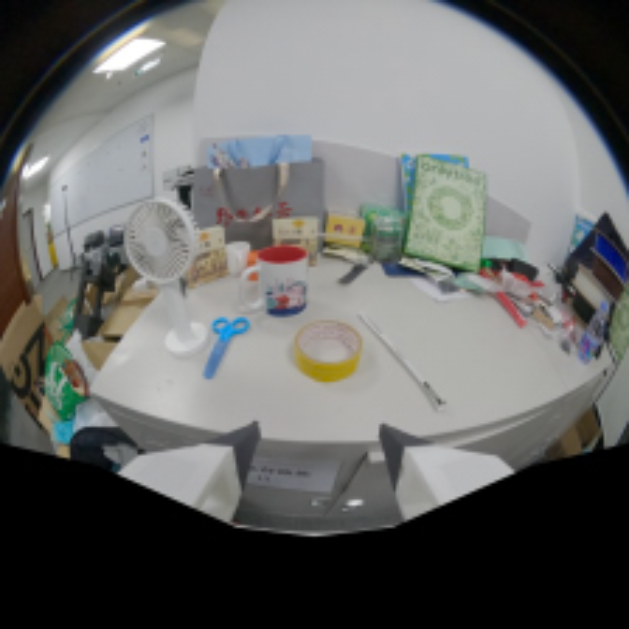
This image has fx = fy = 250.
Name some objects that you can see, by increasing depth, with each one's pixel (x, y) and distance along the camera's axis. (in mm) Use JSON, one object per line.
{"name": "white fan", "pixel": [161, 234], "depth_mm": 234}
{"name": "thin silver rod", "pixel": [433, 397], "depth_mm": 260}
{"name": "yellow tape roll", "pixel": [327, 349], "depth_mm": 339}
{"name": "white cup", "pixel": [285, 270], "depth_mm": 353}
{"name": "blue scissors", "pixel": [226, 329], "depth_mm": 355}
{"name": "white cup", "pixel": [237, 254], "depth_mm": 487}
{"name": "gray tote bag", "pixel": [245, 203], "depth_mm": 494}
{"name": "green book", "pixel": [447, 223], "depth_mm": 520}
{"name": "green glass jar", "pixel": [388, 231], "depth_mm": 546}
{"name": "yellow box", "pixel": [338, 226], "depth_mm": 581}

